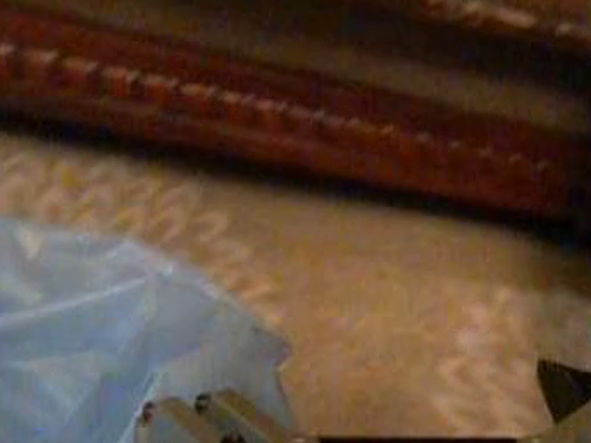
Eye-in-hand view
- distance camera to point (502, 30) (mm): 515
- lens-to-point (553, 143) distance (mm): 662
- point (317, 252) distance from viewpoint (mm): 697
- point (221, 259) depth value (mm): 661
- distance from camera to point (467, 143) (mm): 655
- point (531, 88) z-depth (mm): 632
- point (560, 142) range from camera (mm): 662
